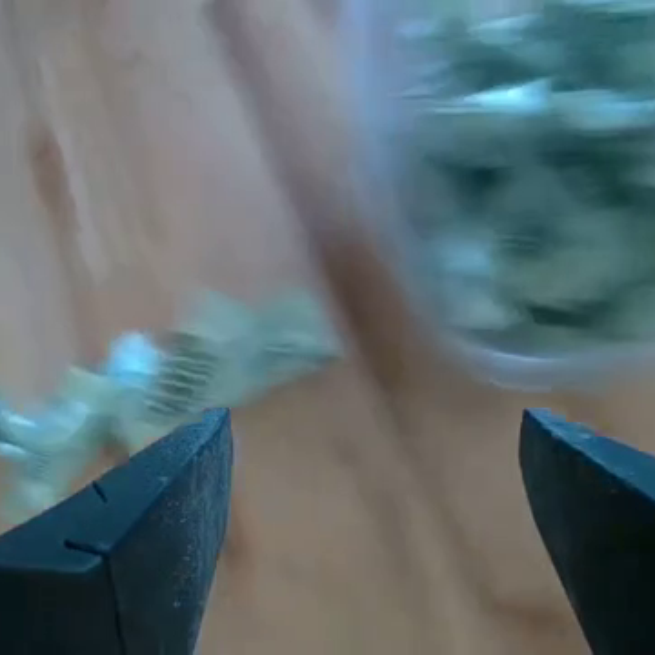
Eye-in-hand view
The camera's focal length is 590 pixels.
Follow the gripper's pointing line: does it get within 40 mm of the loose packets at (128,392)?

No.

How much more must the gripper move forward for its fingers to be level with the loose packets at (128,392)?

About 85 mm, forward only.

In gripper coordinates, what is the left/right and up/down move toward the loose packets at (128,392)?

The gripper should go 78 mm left and 35 mm down.

